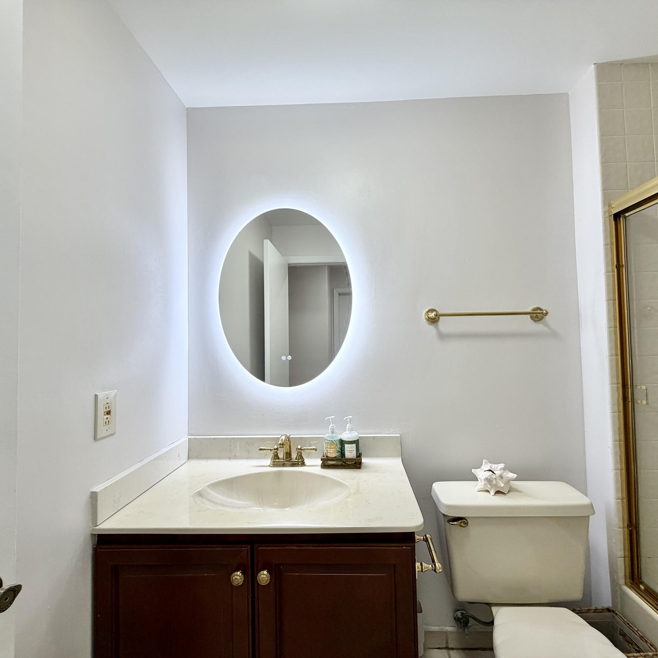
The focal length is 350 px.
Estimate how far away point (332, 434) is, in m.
1.449
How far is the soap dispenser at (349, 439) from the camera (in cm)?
148.3
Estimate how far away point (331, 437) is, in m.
1.449
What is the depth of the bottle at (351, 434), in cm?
148.3
